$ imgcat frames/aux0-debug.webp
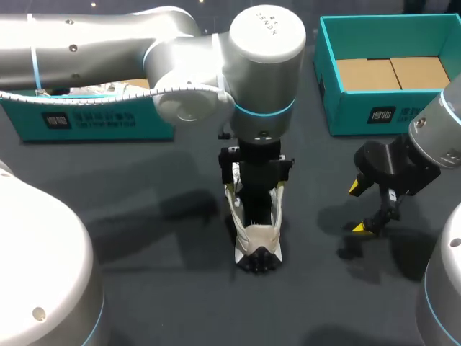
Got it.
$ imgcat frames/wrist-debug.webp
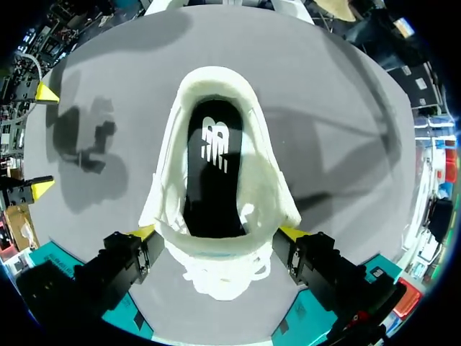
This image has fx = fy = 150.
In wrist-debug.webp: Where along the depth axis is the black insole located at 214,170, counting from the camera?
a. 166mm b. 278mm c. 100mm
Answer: a
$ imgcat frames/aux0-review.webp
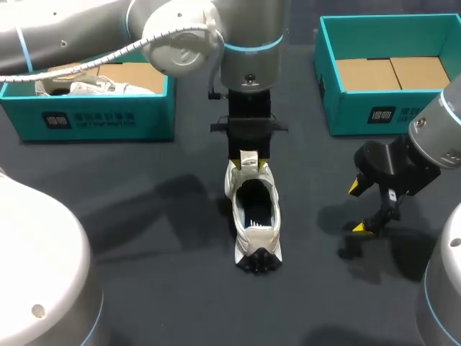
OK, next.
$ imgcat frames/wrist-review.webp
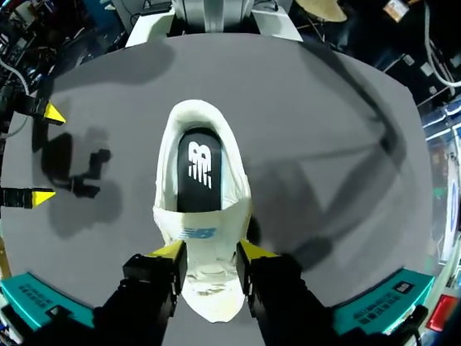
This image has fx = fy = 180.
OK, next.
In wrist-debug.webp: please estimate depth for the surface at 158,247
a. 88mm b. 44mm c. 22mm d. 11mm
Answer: a
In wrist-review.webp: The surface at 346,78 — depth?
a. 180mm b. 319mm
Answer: b
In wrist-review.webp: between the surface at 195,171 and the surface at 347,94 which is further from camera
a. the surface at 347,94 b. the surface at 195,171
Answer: a
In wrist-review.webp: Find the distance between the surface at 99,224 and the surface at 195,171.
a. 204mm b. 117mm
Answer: a
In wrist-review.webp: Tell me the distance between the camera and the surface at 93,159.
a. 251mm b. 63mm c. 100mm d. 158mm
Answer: a
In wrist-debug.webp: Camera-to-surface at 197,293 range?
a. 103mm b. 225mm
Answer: b
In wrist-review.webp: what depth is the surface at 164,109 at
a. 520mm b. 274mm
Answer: b
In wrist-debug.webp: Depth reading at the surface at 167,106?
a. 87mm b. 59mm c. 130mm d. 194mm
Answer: d
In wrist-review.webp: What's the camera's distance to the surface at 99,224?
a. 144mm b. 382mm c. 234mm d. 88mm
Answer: c
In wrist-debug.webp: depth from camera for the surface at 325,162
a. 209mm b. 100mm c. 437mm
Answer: a
